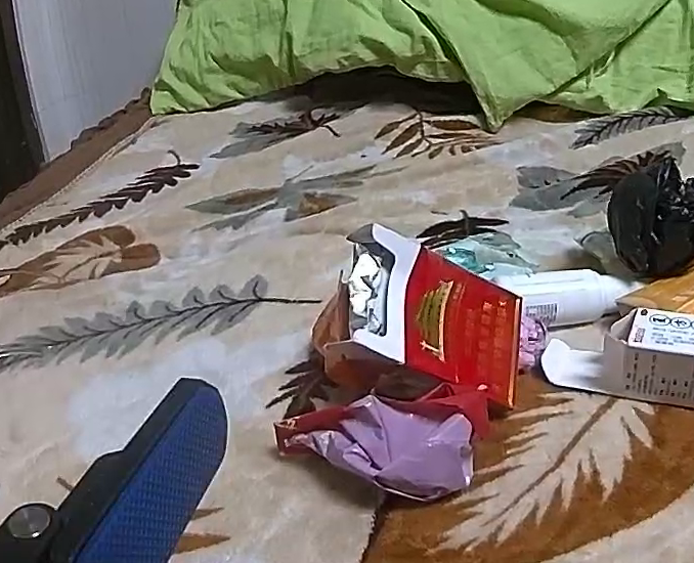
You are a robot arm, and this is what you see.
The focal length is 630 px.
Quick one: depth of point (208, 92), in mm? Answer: About 759 millimetres from the camera.
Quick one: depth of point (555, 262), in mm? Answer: About 377 millimetres from the camera.
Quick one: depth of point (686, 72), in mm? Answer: About 605 millimetres from the camera.
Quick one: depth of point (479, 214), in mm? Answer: About 442 millimetres from the camera.
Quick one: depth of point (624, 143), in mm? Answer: About 533 millimetres from the camera.
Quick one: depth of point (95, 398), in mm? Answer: About 319 millimetres from the camera.
